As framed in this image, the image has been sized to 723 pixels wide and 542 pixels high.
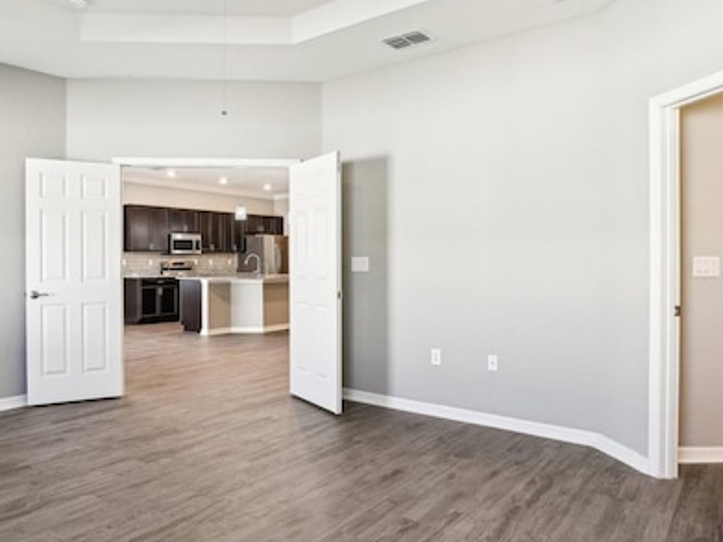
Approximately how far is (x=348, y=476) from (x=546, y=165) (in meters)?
2.46

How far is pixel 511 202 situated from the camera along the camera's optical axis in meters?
4.00

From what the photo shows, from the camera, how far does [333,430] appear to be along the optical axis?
3.86 meters

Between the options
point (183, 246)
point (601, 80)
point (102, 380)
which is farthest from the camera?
point (183, 246)

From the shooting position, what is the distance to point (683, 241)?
11.5 feet

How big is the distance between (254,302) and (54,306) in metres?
4.73

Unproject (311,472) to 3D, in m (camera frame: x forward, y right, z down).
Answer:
(3.07, -0.31, 1.17)

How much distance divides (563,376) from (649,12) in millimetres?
2274

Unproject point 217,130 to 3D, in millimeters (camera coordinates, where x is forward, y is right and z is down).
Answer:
(4611, -1311, -1264)

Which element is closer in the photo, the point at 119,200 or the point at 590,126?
the point at 590,126

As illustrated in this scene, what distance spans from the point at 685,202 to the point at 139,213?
845 cm

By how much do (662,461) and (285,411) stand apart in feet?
8.19

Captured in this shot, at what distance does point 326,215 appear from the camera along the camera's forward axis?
14.2 feet

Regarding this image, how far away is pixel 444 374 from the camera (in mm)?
4276

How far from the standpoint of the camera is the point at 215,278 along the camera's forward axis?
838 centimetres

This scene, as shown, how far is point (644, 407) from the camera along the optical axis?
11.1ft

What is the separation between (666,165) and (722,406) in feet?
4.89

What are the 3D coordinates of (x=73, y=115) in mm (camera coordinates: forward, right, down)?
(4400, -2588, -1394)

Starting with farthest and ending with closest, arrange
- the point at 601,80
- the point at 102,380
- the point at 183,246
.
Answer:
the point at 183,246
the point at 102,380
the point at 601,80

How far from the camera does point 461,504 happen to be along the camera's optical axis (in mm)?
2785

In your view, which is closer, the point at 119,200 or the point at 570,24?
the point at 570,24

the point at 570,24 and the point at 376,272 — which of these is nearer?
the point at 570,24

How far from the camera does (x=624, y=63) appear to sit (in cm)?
348
